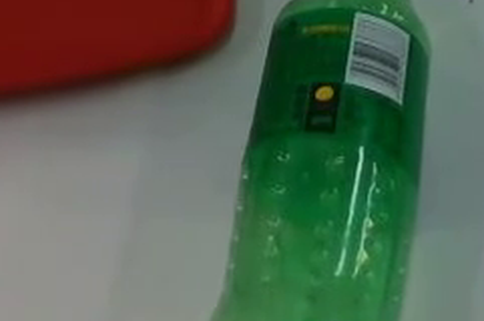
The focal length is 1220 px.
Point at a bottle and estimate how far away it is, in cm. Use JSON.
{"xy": [326, 201], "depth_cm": 39.6}
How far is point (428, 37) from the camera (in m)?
0.518
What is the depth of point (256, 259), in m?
0.387
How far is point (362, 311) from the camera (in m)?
0.379
